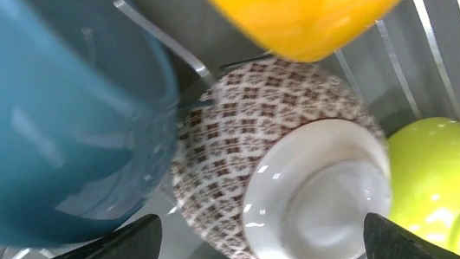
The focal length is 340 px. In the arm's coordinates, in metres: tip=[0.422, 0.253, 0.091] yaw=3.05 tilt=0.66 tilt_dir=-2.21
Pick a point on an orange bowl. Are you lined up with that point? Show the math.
Orange bowl: pixel (297, 3)
Where the gripper would land if lowered straight down: (261, 221)
Offset right in the picture ≈ -0.007 m (measured in the arm's xy plane; from this camera angle, the point appears right of the landing spot)
Offset up in the picture ≈ 0.080 m
Picture right, in the arm's axes = (cos(yaw), sin(yaw)) = (cos(3.05), sin(3.05)) = (-0.996, 0.091)
Picture up, in the arm's axes = (-sin(yaw), cos(yaw)) = (-0.091, -0.996)
Move = offset right × picture right + offset up × picture up = -0.007 × (-0.996, 0.091) + 0.080 × (-0.091, -0.996) = (0.000, -0.080) m
New position = tip + move = (0.422, 0.253) + (0.000, -0.080) = (0.422, 0.173) m
Length of the move = √(0.000² + (-0.080)²) = 0.080 m
Lined up (within 0.02 m)? 0.080 ≥ 0.02, so no
